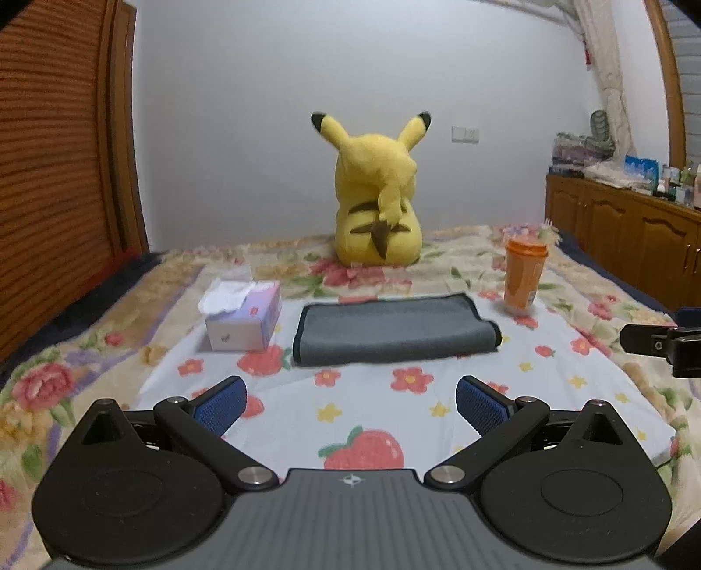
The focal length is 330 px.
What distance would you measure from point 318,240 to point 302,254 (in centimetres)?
11.1

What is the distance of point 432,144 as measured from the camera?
1.669 m

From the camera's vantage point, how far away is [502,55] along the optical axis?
1410 millimetres

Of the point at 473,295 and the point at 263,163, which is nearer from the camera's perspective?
the point at 473,295

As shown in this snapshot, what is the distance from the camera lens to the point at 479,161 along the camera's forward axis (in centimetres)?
171.5

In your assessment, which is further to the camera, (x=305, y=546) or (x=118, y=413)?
(x=118, y=413)

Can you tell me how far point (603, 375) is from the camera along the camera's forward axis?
0.364 meters

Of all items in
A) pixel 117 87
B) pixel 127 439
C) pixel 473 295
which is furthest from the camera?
pixel 117 87

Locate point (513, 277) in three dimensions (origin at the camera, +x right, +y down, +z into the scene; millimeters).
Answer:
(285, -46, 536)

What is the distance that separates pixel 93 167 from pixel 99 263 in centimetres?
28.5

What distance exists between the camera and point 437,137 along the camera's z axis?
165.5 cm

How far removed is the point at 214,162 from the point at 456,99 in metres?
1.442

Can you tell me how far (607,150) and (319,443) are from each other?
2.145 meters

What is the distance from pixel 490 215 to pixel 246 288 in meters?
1.754

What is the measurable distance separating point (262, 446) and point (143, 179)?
2.014 metres

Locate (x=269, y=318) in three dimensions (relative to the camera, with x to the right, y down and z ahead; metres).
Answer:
(-0.135, 0.024, 0.506)

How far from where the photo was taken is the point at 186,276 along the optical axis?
2.617ft

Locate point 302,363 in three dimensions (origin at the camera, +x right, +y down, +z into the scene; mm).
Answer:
(-71, 81, 436)

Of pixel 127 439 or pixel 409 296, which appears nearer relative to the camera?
pixel 127 439

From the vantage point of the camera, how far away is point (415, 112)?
1589 mm

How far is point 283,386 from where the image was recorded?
0.401 meters

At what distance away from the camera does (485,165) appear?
172.3 centimetres

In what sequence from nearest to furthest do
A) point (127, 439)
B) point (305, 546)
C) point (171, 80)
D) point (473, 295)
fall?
1. point (305, 546)
2. point (127, 439)
3. point (473, 295)
4. point (171, 80)
